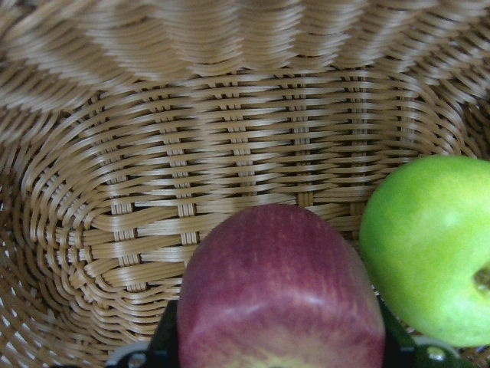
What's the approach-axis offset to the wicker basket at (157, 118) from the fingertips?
0.023 meters or so.

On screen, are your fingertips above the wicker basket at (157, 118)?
No.

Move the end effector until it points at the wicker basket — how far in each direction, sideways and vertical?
Approximately 0.055 meters left and 0.088 meters up.

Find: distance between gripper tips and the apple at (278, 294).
roughly 0.052 meters

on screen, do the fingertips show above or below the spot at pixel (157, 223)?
In the photo, the fingertips are below the spot at pixel (157, 223).

